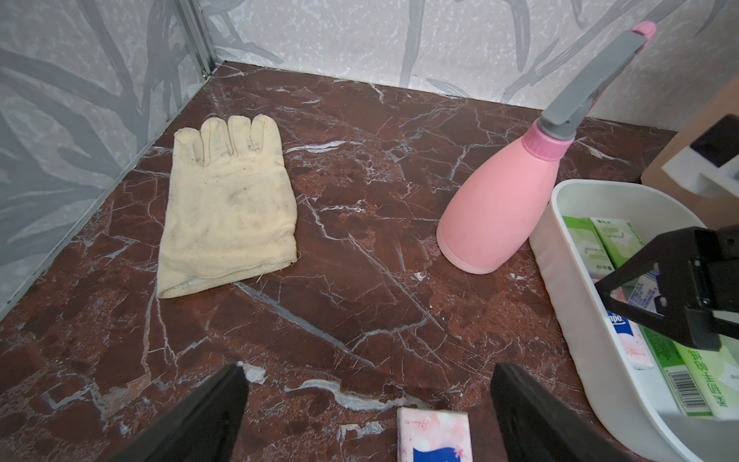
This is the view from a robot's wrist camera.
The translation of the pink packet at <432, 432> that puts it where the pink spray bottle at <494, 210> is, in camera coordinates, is 6.4 cm right, 15.2 cm up and 4.1 cm forward.
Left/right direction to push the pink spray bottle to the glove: left.
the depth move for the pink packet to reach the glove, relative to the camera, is farther
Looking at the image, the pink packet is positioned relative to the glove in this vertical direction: down.
